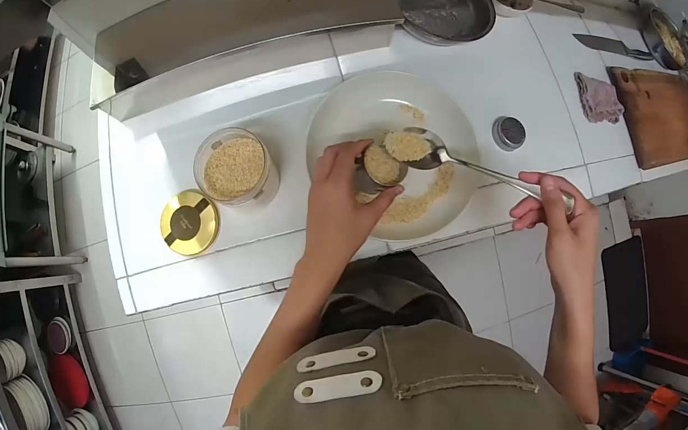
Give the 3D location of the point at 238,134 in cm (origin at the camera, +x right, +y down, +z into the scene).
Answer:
(-13.0, -10.2, 40.6)

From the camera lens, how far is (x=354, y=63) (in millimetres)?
491

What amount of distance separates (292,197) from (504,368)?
13.35 inches

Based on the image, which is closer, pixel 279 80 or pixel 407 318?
pixel 407 318

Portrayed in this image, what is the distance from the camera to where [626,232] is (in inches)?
55.42

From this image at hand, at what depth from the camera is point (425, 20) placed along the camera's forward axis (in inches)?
19.83

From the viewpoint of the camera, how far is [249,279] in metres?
0.46

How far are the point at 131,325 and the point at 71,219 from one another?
0.62 meters

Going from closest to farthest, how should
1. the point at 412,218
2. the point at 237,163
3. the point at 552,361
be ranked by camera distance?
the point at 552,361, the point at 237,163, the point at 412,218

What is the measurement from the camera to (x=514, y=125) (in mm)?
462

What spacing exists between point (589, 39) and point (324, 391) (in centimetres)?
81.3

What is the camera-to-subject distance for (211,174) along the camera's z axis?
39.5cm

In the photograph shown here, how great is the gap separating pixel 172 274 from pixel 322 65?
381 mm

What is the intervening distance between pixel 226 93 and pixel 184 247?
0.24 m

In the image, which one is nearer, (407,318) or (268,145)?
(407,318)

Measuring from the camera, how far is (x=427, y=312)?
1.408 ft

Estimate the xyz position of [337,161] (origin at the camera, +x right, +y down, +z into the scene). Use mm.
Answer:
(-6, -55, 347)

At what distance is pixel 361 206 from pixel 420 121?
7.83 inches

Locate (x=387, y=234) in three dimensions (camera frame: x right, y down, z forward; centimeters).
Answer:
(5.8, 2.6, 45.9)

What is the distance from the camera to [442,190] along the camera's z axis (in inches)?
18.21

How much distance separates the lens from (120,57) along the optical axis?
1.630 ft

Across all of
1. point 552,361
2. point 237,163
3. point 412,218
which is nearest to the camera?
point 552,361
